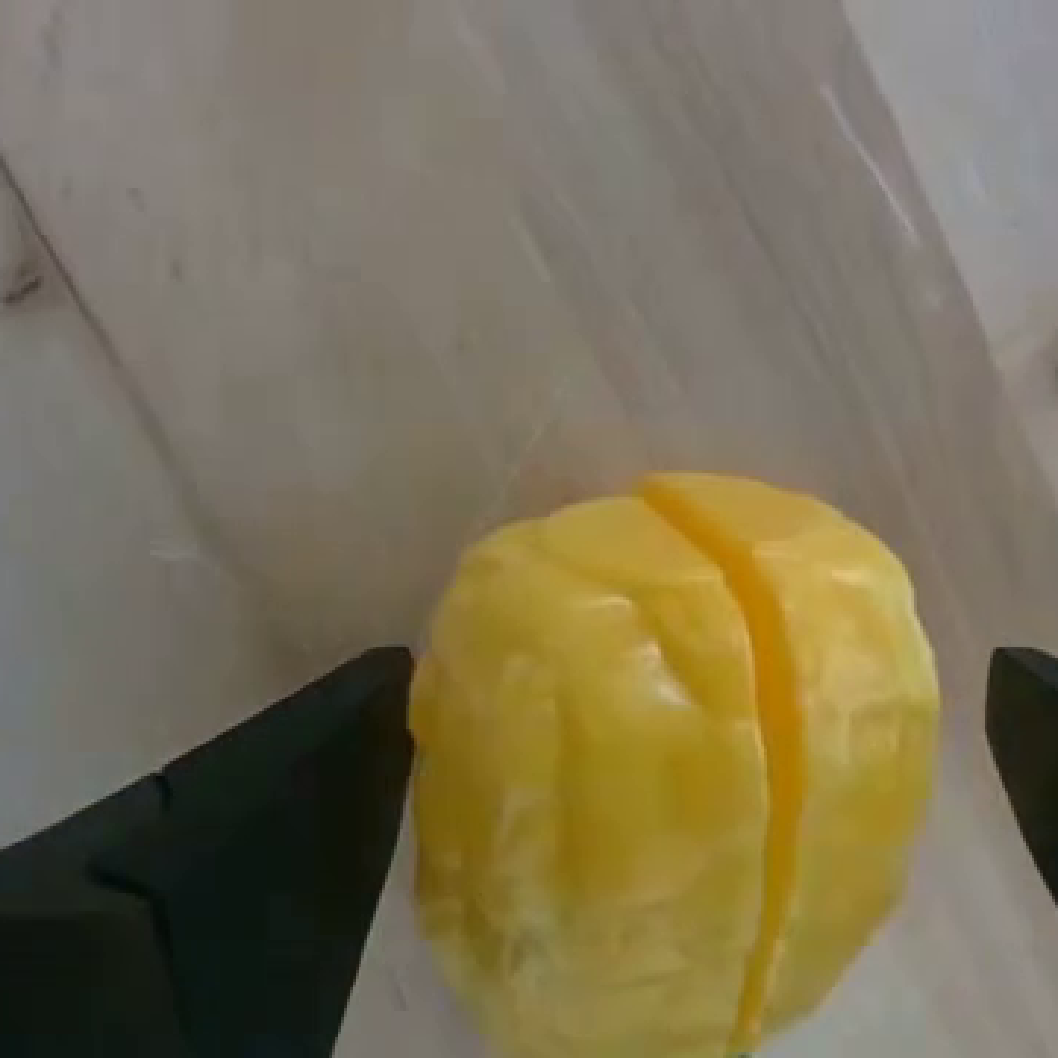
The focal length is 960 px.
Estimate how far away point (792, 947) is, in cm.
8.8
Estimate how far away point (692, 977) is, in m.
0.087
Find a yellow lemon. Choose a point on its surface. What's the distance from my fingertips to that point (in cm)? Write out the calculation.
Where the fingertips would meet: pixel (732, 689), depth ≈ 10.9 cm
Yellow lemon: pixel (674, 771), depth ≈ 8.2 cm
Ahead = object depth - fingertip depth = 8.2 - 10.9 = -2.7 cm
Right of the fingertips ≈ -0.8 cm
Down from the fingertips ≈ 0.2 cm
Distance = √(ahead² + right² + down²) = √((-2.7)² + (-0.8)² + 0.2²) = 2.8 cm
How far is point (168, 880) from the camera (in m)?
0.061
